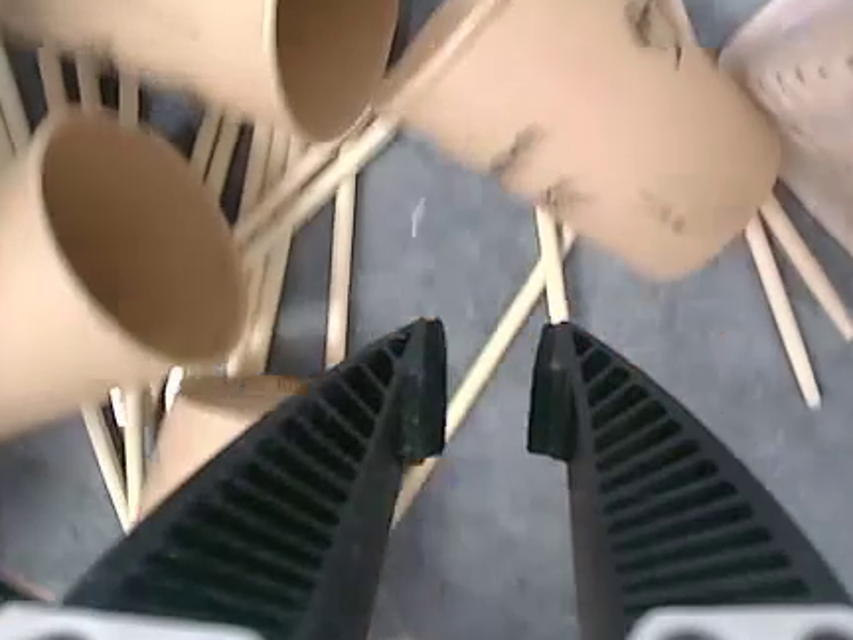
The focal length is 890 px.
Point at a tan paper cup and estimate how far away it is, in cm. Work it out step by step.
Pixel: (547, 76)
Edge pixels: (527, 196), (668, 23)
Size in the image = √((668 − 527)² + (196 − 23)²) = 223 px
Real size ≈ 5.3 cm
Distance from the camera = focal length × real size / size in the image = 890 × 5.3 / 223 = 21.2 cm
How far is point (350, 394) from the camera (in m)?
0.113
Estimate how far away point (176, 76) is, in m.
0.215
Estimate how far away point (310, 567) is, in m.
0.087
